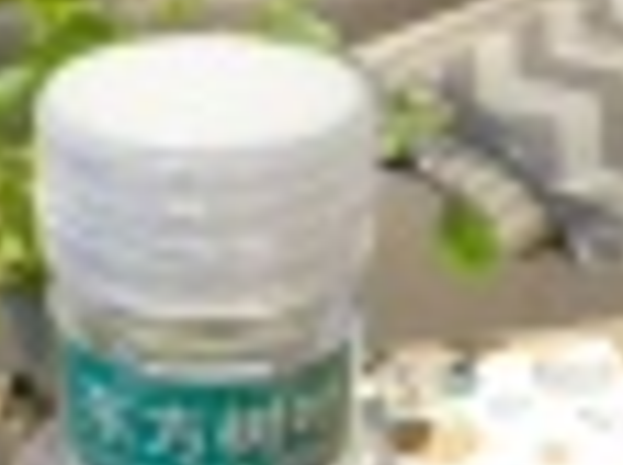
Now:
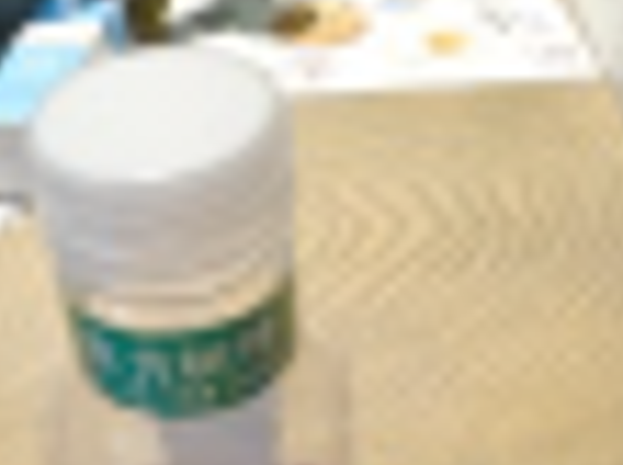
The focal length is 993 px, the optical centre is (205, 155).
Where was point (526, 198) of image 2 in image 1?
out of view
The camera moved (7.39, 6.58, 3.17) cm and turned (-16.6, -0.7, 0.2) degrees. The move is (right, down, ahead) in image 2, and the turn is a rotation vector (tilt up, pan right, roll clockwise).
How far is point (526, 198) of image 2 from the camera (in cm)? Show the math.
Same point in image 1: out of view, so can't triangulate
Depth by eye ≈ 37.5 cm
